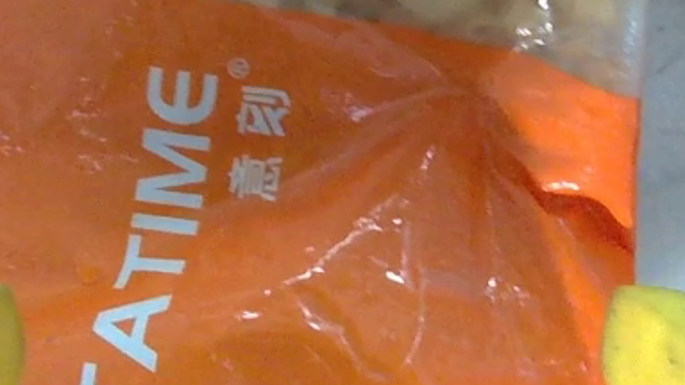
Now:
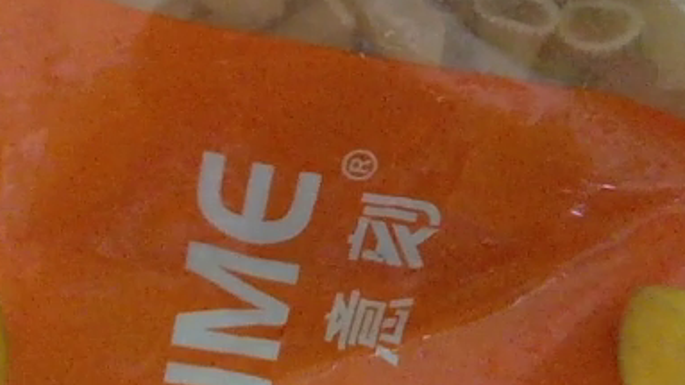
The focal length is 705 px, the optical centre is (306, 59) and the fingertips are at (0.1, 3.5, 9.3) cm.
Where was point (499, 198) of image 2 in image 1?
[323, 86]
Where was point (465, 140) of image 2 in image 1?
[297, 50]
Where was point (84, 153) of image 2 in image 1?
[81, 76]
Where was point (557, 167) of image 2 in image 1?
[352, 65]
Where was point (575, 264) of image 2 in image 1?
[374, 130]
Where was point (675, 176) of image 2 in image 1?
[421, 67]
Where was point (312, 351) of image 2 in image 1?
[222, 199]
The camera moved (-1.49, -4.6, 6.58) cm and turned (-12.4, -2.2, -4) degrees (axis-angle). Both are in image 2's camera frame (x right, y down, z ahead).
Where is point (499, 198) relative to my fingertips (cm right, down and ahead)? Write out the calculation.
Same point in image 1: (323, 86)
Lens distortion: small
Without the rotation = (323, 86) rotated by (12.4, 2.2, 4) degrees = (354, -66)
Parallax in y = -66 − 198 = -264 px
Pixels from centre = -66 − 59 = -125 px
Depth = (focal length × move down − pixels from centre × move ahead) ÷ parallax = (705 × (-4.6) − (-125) × 6.58) ÷ (-264) = (-3243 − (-822.5)) ÷ (-264) = -2420.5 ÷ (-264) = 9.2 cm
Right of the camera = (x − centre x) × depth ÷ focal length = (499 − 306) × 9.2 ÷ 705 = 2.5 cm
Down from the camera = (y − centre y) × depth ÷ focal length = (198 − 59) × 9.2 ÷ 705 = 1.8 cm
Offset = (right, down, depth) − fingertips = (2.5, 1.8, 9.2) − (0.1, 3.5, 9.3) = (2.4, -1.7, -0.1) cm
Would closing now pinch that exact spot? maybe
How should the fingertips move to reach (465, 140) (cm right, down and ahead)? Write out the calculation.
Same point in image 1: (297, 50)
Lens distortion: small
Without the rotation = (297, 50) rotated by (12.4, 2.2, 4) degrees = (330, -105)
Parallax in y = -105 − 140 = -245 px
Pixels from centre = -105 − 59 = -164 px
Depth = (focal length × move down − pixels from centre × move ahead) ÷ parallax = (705 × (-4.6) − (-164) × 6.58) ÷ (-245) = (-3243 − (-1079.12)) ÷ (-245) = -2163.88 ÷ (-245) = 8.8 cm
Right of the camera = (x − centre x) × depth ÷ focal length = (465 − 306) × 8.8 ÷ 705 = 2.0 cm
Down from the camera = (y − centre y) × depth ÷ focal length = (140 − 59) × 8.8 ÷ 705 = 1.0 cm
Offset = (right, down, depth) − fingertips = (2.0, 1.0, 8.8) − (0.1, 3.5, 9.3) = (1.9, -2.5, -0.5) cm
Would closing now pinch that exact spot? no
